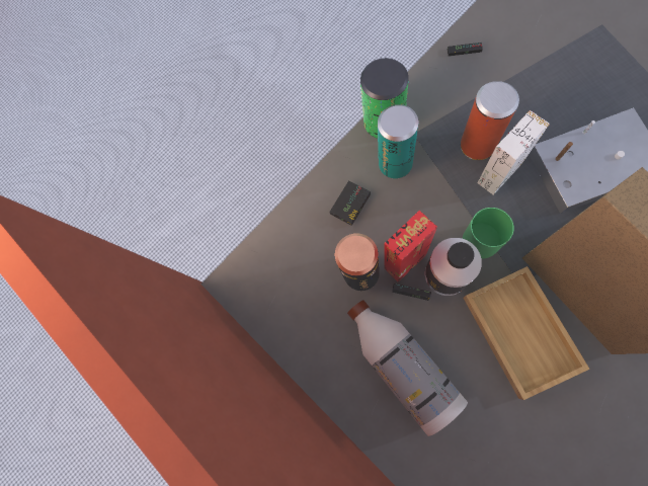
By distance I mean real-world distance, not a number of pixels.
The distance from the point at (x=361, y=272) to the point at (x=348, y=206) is 17.5 centimetres.
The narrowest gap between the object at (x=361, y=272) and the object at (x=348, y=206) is 5.0 centimetres.
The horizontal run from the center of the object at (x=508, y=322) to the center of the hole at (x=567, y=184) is 21.8 centimetres.
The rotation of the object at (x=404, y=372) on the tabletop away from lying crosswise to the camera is 51 deg.
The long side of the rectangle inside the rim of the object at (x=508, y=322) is 13.8 centimetres.
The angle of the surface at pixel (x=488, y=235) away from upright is 90 deg.
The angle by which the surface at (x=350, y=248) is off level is 0 deg.
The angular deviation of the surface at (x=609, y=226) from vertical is 0 deg.
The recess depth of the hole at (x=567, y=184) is 0.4 centimetres.
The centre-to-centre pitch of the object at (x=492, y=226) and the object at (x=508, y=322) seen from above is 13.9 centimetres.
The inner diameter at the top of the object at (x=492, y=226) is 5.2 centimetres.
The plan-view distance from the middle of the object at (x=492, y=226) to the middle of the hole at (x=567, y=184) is 13.9 centimetres.
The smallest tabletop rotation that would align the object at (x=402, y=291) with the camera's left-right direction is 14 deg.
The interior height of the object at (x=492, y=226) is 6.9 centimetres.
